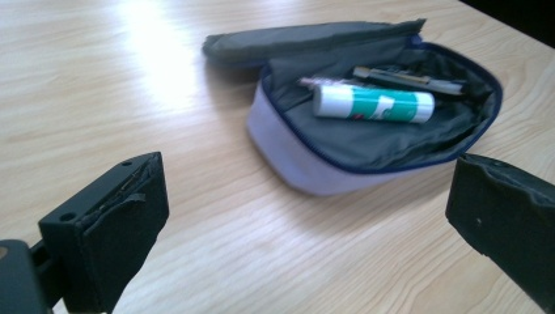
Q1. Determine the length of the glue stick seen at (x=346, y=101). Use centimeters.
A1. 10.0

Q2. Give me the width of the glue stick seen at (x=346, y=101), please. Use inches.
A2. 1.0

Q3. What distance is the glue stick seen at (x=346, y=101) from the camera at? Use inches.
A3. 8.9

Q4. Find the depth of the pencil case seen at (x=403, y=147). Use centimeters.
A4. 21.7

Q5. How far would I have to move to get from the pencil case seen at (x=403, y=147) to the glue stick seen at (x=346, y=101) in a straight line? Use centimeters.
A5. 5.7

